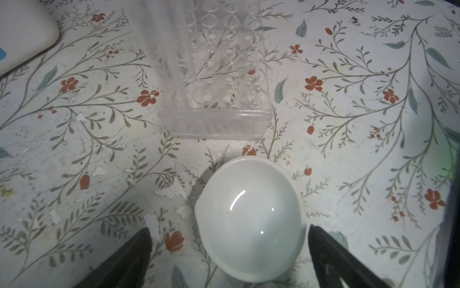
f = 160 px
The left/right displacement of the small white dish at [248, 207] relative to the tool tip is 0.014m to the right.
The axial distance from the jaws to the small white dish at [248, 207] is 0.024m.
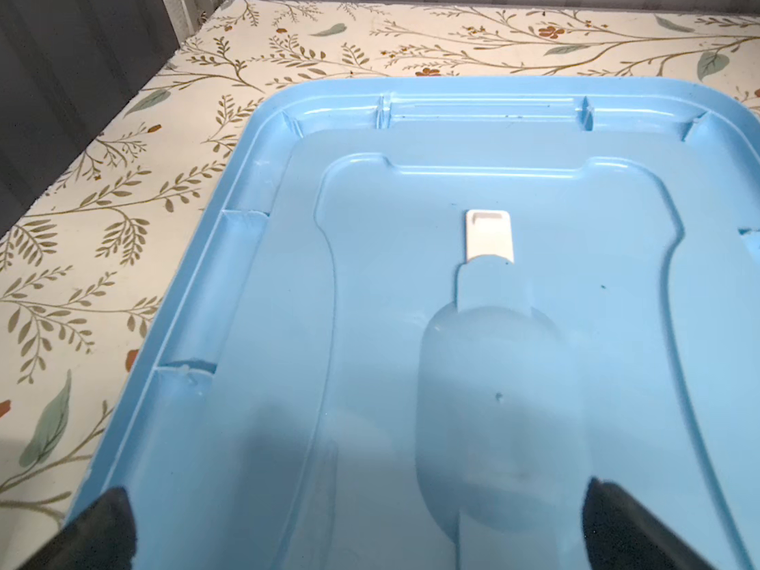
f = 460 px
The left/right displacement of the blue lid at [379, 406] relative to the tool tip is 0.008m to the right.
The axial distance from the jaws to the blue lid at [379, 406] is 0.055m.
